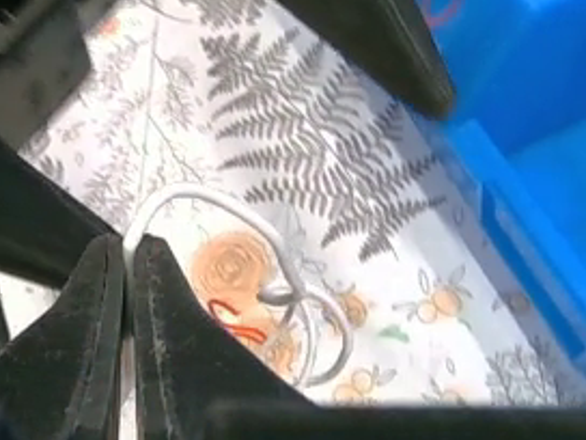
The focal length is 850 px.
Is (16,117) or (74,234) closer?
(74,234)

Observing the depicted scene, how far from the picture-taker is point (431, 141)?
1.303 ft

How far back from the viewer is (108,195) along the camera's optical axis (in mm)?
435

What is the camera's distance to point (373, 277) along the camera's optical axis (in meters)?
0.401

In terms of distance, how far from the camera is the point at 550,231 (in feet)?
1.125

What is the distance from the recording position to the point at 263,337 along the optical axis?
39.6 centimetres

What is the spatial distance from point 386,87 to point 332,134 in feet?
0.663

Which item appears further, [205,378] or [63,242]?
[63,242]

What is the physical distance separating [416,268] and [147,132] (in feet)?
0.509

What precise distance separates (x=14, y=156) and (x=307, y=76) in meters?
0.307

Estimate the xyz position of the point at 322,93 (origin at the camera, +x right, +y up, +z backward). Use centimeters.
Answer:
(1.4, 6.5, -44.3)

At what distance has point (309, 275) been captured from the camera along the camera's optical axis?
40.5 cm

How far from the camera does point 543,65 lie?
13.89 inches

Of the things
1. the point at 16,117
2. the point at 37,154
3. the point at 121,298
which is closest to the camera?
the point at 121,298

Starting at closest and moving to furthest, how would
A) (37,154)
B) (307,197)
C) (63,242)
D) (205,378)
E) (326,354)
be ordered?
(205,378) < (63,242) < (326,354) < (307,197) < (37,154)

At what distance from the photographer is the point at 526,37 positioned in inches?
12.89

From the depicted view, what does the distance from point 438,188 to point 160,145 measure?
141 millimetres

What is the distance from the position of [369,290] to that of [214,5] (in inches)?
7.38

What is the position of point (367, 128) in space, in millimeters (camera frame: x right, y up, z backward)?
(36, 46, -432)

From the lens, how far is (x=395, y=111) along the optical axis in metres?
0.434

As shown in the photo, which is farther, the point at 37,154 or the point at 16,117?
the point at 37,154

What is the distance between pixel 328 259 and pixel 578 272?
0.371 feet

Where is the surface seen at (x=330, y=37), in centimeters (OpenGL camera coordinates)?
(1.0, 4.9, -23.0)
